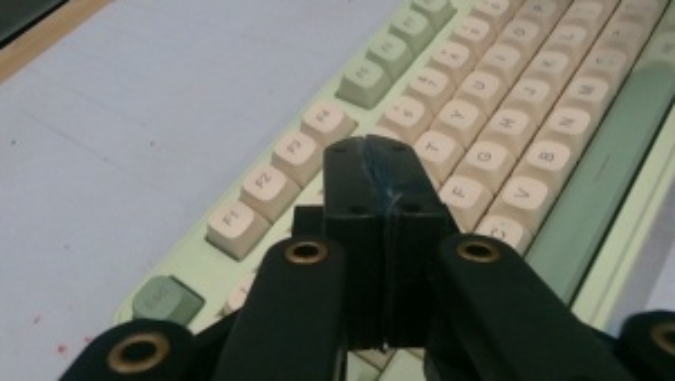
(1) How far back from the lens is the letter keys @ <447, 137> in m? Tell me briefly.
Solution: About 0.188 m.
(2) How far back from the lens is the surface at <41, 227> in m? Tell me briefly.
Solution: About 0.253 m.
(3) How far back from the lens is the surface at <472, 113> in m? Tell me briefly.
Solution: About 0.193 m.
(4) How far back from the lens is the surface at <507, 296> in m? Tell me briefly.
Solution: About 0.064 m.
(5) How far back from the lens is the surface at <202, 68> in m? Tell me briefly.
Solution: About 0.312 m.
